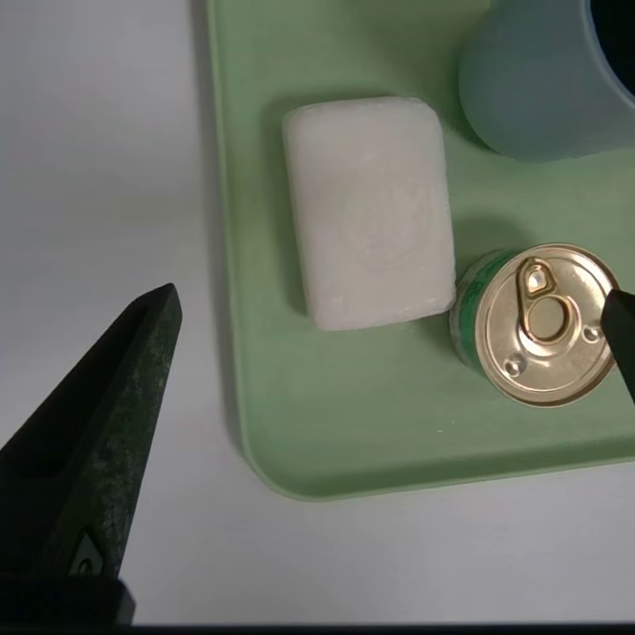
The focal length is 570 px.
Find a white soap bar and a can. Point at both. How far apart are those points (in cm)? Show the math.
White soap bar: pixel (363, 142), depth ~ 21.1 cm
Can: pixel (524, 318), depth ~ 22.2 cm
Difference across the image ~ 9.1 cm
Depth difference = 22.2 - 21.1 = 1.1 cm
Straight-line distance = sqrt(difference across the image**2 + depth difference**2) = sqrt(9.1**2 + 1.1**2) = 9.2 cm
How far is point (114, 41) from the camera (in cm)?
21.9
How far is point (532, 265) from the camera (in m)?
0.22
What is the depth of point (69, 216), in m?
0.22
